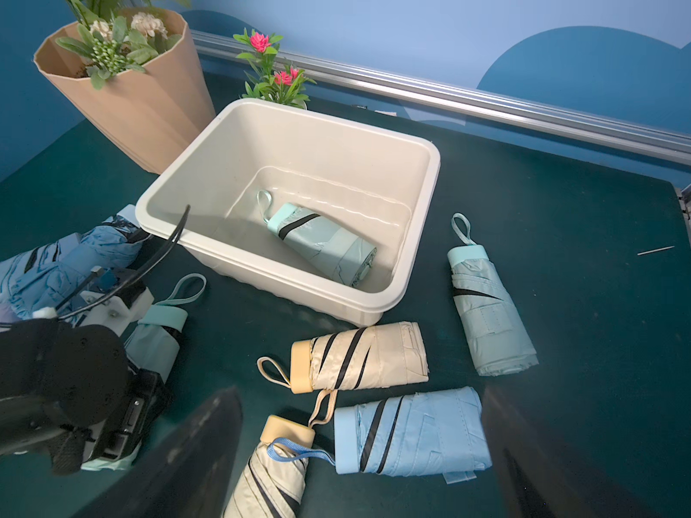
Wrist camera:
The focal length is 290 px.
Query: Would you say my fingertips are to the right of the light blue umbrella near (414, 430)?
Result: no
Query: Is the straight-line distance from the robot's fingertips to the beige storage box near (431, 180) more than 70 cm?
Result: no
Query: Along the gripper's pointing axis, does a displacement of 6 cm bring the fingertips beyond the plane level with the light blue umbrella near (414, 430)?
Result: no
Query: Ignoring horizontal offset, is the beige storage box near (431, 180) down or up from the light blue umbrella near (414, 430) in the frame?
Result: up
